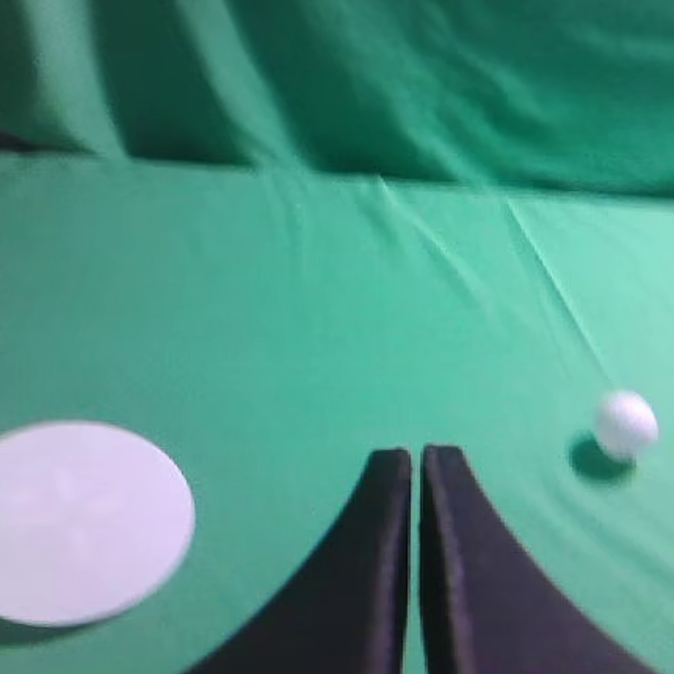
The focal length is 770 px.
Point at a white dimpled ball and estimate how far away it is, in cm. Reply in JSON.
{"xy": [624, 419], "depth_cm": 48.8}
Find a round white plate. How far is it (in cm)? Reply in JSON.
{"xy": [65, 521], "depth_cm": 38.3}
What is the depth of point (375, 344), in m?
0.56
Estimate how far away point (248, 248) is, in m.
0.63
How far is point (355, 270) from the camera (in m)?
0.63
